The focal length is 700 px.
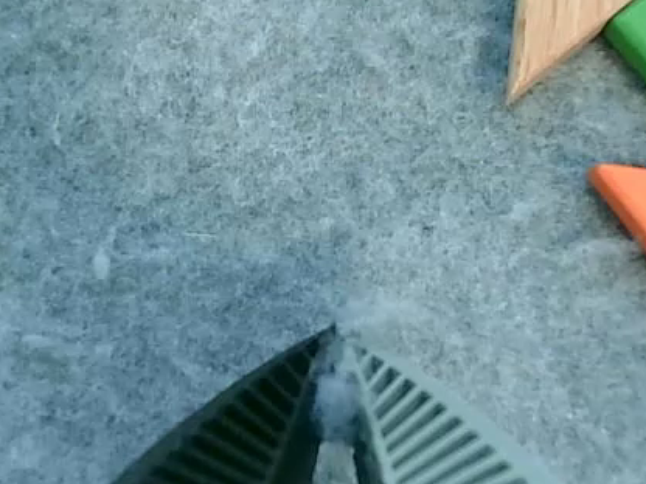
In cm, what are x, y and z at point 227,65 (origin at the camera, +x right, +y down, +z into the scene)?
(-1.9, -3.6, 14.3)

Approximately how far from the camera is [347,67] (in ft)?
0.46

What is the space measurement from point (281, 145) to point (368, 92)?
2.0 centimetres

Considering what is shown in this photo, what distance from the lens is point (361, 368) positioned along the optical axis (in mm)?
116

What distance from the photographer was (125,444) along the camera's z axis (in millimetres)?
139

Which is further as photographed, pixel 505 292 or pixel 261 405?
pixel 505 292

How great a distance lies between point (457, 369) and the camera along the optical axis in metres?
0.13

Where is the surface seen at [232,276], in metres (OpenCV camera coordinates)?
(-0.018, 0.007, 0.138)

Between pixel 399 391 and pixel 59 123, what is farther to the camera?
pixel 59 123

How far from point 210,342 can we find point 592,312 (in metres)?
0.07

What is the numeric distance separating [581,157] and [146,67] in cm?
8.8

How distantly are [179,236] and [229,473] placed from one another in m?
0.06

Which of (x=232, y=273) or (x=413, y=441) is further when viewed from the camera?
(x=232, y=273)

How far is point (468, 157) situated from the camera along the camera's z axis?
133 mm

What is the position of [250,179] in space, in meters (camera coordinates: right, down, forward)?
(-0.014, -0.012, 0.140)

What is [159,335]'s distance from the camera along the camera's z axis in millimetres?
140

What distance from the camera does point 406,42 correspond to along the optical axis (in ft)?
0.45

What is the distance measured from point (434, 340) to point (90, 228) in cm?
7.2

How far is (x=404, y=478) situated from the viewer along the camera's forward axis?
8.9cm

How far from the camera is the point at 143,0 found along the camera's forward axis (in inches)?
5.79

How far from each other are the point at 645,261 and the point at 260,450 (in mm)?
77
